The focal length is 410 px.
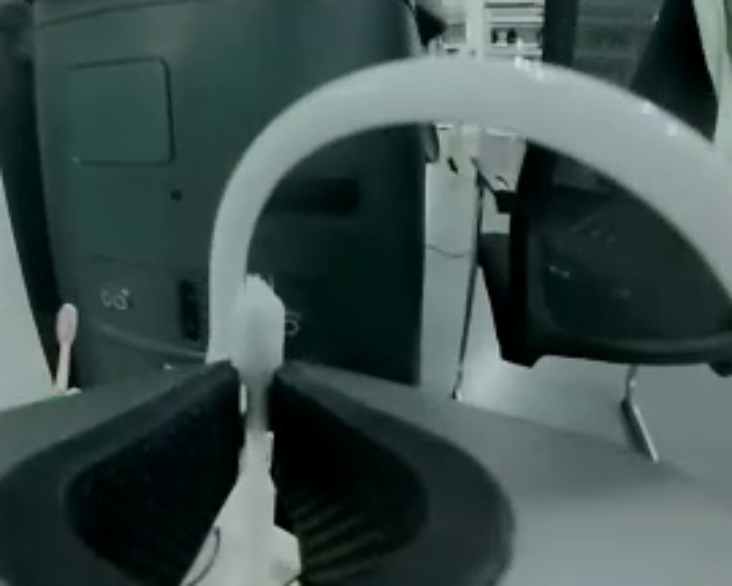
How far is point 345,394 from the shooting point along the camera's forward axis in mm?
98

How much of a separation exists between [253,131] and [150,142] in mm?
125

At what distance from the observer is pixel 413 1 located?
38.5 cm

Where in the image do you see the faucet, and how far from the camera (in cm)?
(486, 112), 10.4 cm

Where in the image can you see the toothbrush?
(258, 332)

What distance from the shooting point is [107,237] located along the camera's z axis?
0.459 m

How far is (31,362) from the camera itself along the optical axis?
50.9 cm

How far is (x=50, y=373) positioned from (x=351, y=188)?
0.558 metres

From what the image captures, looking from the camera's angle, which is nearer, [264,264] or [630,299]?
[264,264]

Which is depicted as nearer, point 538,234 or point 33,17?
point 33,17

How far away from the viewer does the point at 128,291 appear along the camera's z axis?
0.492 meters

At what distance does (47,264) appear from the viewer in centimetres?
52.4

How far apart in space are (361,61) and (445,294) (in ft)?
4.438

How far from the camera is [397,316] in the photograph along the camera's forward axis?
0.532 metres

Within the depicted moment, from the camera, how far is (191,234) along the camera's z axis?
0.444 meters

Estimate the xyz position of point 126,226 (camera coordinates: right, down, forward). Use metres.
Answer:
(-0.294, -0.070, 0.447)

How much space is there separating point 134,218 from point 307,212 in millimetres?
217

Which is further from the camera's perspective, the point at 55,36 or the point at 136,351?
the point at 136,351

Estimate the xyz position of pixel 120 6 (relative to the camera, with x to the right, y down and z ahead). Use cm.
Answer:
(-25.9, -30.2, 31.5)
